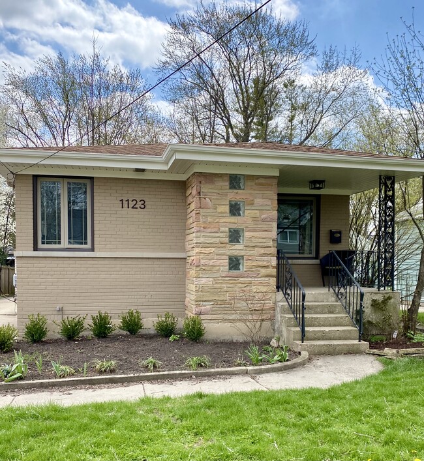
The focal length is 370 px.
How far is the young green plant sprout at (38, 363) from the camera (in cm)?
511.7
